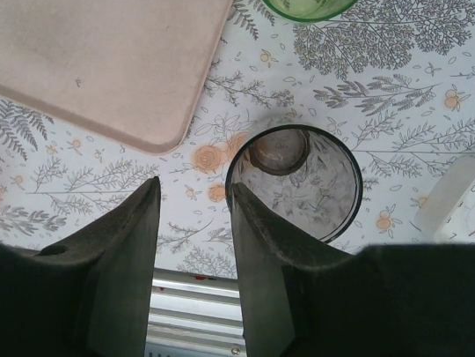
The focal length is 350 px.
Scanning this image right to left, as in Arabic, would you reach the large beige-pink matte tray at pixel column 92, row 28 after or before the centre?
after
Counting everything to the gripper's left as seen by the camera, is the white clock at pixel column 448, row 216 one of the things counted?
no
